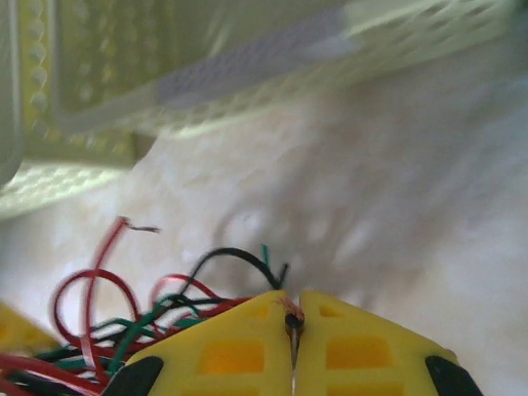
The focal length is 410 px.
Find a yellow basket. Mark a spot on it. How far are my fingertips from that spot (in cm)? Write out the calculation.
Where the fingertips would meet: pixel (290, 313), depth ≈ 9.3 cm
Yellow basket: pixel (195, 21), depth ≈ 26.3 cm
Forward = object depth - fingertip depth = 26.3 - 9.3 = 17.0 cm
Right of the fingertips ≈ -6.1 cm
Down from the fingertips ≈ -12.7 cm
Distance = √(forward² + right² + down²) = √(17.0² + (-6.1)² + (-12.7)²) = 22.1 cm
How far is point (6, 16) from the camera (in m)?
0.366
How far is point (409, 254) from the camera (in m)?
0.190
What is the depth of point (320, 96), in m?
0.221
